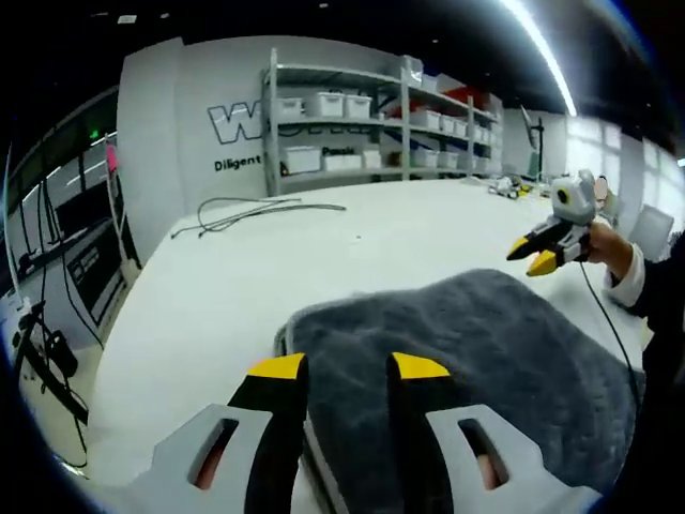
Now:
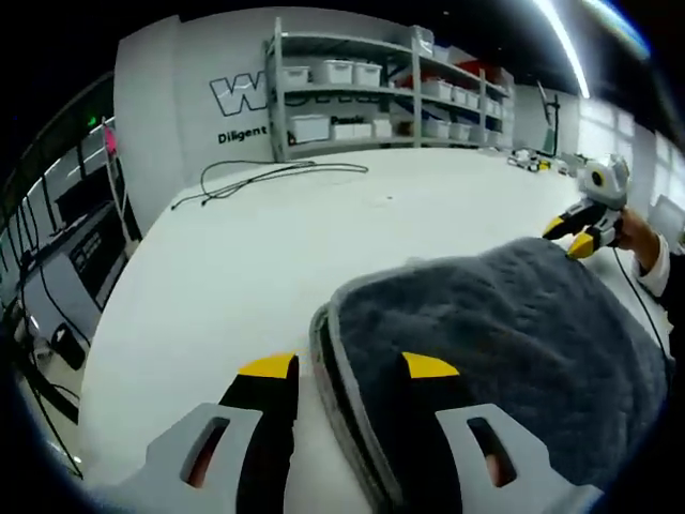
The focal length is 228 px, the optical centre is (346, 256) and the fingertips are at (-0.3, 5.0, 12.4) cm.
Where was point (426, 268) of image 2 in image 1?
[364, 299]
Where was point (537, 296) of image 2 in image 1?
[467, 321]
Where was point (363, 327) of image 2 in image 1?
[310, 342]
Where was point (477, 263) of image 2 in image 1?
[414, 295]
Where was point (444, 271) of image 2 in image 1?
[380, 302]
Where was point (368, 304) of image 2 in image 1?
[316, 326]
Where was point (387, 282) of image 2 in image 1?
[332, 309]
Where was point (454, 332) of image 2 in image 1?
[380, 350]
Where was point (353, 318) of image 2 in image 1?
[304, 335]
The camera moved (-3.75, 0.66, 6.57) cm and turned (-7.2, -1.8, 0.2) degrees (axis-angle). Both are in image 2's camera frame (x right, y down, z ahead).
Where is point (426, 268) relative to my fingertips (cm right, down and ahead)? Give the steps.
Same point in image 1: (364, 299)
Lens distortion: small
Without the rotation = (364, 299) rotated by (7.2, 1.8, -0.2) degrees = (371, 270)
Parallax in x = 371 - 426 = -55 px
Pixels from centre = 371 - 346 = 25 px
Depth = (focal length × move right - pixels from centre × move ahead) / parallax = (228 × (-3.75) - 25 × 6.57) / (-55) = (-855 - 164.25) / (-55) = -1019.25 / (-55) = 18.5 cm
Right of the camera ≈ 6.8 cm
Down from the camera ≈ 1.0 cm
From the fingertips = (right, down, depth) - fingertips = (6.8, 1.0, 18.5) - (-0.3, 5.0, 12.4) = (7.1, -4.0, 6.1) cm
Is that point where the fingertips would close? no
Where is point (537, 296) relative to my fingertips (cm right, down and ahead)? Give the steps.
Same point in image 1: (467, 321)
Lens distortion: too large to triangulate
Depth by eye ≈ 14.8 cm
Right of the camera ≈ 17.2 cm
Down from the camera ≈ 3.5 cm
From the fingertips = (right, down, depth) - fingertips = (17.2, 3.5, 14.8) - (-0.3, 5.0, 12.4) = (17.5, -1.5, 2.4) cm
Is that point where the fingertips would close? no
